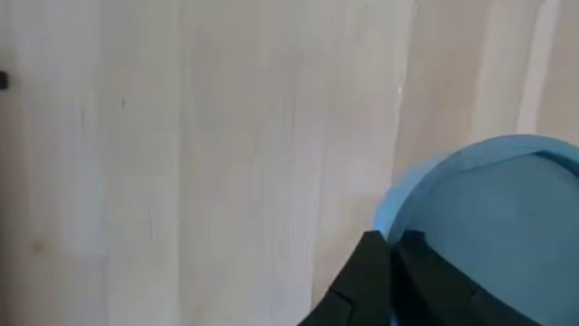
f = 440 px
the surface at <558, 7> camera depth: 0.263 m
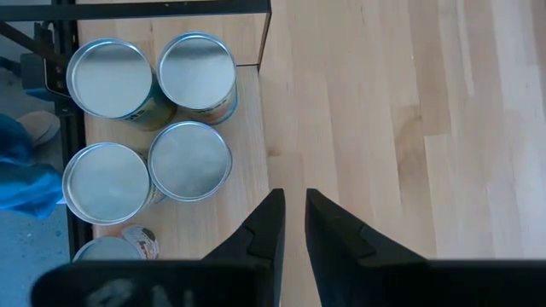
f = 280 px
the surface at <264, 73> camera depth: 0.389 m
